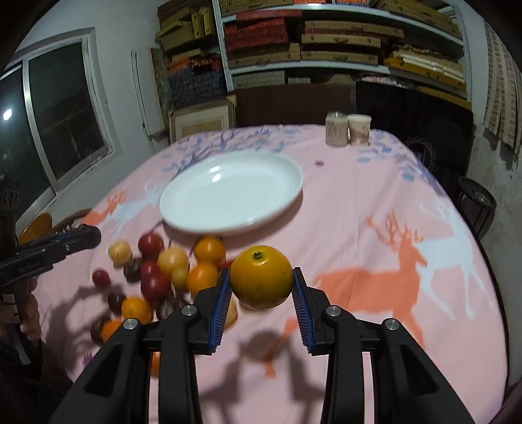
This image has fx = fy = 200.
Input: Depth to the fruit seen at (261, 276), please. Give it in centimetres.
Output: 10.0 centimetres or so.
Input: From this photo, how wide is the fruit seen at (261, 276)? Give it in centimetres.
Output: About 3.5 centimetres.
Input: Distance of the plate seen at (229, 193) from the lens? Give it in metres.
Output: Roughly 0.365 metres from the viewpoint.
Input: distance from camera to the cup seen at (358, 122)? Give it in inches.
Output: 17.6 inches, roughly.
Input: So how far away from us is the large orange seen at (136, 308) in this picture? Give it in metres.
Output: The large orange seen at (136, 308) sits about 0.175 metres away.
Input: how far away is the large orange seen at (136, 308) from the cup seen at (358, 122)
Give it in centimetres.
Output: approx 60.1 centimetres
